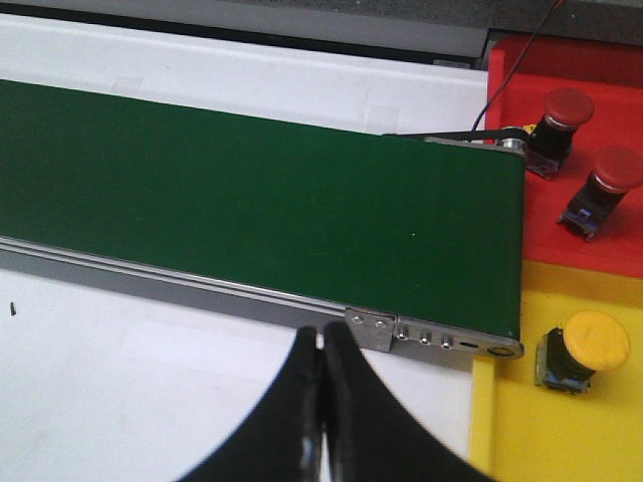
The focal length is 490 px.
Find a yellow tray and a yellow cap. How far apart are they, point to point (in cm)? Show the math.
Yellow tray: at (534, 432), depth ≈ 34.1 cm
Yellow cap: at (597, 341), depth ≈ 29.7 cm
Difference in the image plane ≈ 7.4 cm
Depth difference = 34.1 - 29.7 = 4.4 cm
Distance = √(difference in the image plane² + depth difference²) = √(7.4² + 4.4²) = 8.6 cm
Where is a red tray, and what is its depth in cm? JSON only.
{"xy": [606, 70], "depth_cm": 48.9}
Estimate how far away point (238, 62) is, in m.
0.548
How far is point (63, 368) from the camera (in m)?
0.383
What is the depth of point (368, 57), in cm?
55.1
